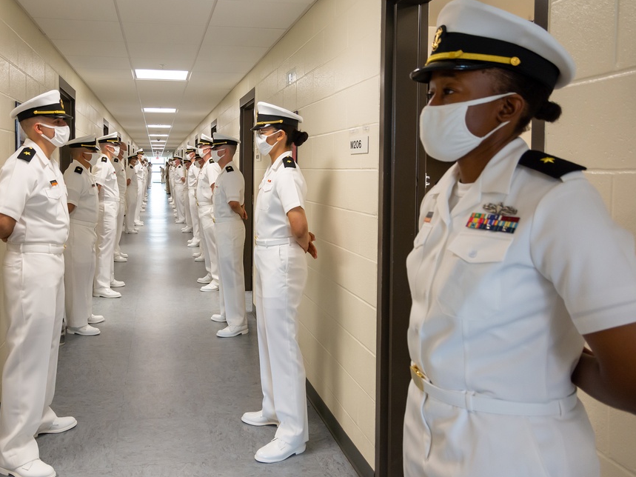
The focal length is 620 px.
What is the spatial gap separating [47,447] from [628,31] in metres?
3.40

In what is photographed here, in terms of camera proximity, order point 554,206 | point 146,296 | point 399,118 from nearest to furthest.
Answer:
point 554,206 → point 399,118 → point 146,296

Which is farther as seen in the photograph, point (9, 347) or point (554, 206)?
point (9, 347)

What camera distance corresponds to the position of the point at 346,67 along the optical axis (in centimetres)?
342

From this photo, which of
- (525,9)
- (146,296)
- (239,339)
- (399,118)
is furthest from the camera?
(146,296)

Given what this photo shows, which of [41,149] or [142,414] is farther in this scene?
[142,414]

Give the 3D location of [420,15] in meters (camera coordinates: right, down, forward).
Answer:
(0.46, -1.01, 2.80)

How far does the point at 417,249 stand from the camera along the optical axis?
1.45 metres

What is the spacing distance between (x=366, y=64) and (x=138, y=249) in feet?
29.9

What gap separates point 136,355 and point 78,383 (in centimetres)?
70

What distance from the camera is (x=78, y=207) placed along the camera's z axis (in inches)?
209

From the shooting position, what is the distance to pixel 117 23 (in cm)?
479

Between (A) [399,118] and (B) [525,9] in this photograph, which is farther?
(B) [525,9]

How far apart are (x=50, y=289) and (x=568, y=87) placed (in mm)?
2580

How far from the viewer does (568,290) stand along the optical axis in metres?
1.06

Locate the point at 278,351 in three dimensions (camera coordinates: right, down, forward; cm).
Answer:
(-22, 62, 339)

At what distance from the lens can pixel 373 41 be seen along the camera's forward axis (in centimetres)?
297

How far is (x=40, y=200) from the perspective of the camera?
10.2 feet

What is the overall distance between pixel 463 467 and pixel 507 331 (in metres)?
0.28

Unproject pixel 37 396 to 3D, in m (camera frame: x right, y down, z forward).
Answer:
(-1.41, 0.80, 3.14)

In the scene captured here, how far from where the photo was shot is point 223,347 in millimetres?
5426

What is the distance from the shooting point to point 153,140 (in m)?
24.4

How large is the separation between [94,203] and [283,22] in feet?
7.40
